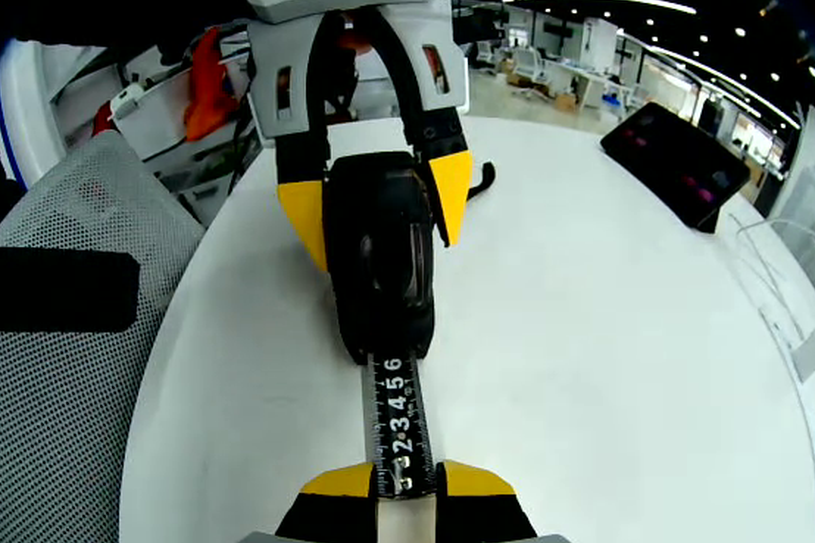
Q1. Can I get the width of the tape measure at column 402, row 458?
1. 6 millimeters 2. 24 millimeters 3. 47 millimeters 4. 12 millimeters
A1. 2. 24 millimeters

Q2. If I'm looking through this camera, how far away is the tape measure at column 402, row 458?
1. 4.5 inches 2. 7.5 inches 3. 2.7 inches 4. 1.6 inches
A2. 1. 4.5 inches

